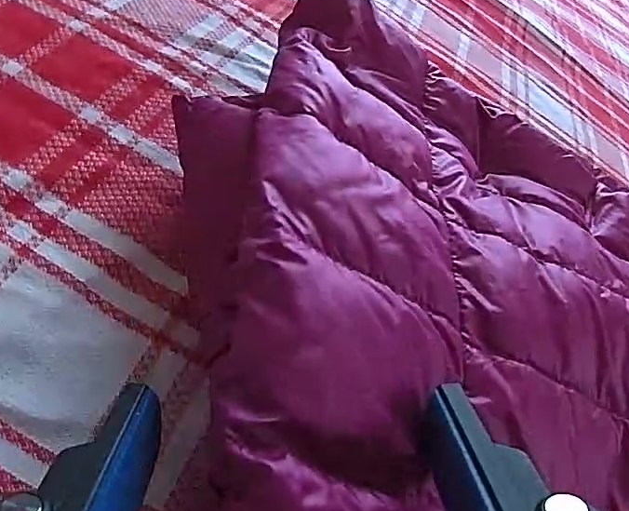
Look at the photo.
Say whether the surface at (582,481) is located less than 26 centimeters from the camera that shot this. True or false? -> True
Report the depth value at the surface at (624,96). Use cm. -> Approx. 50.1 centimeters
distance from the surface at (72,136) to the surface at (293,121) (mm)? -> Approx. 79 millimeters
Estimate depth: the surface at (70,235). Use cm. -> Approx. 15.6 centimeters
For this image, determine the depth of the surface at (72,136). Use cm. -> Approx. 17.5 centimeters
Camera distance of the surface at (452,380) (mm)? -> Approx. 130 millimeters
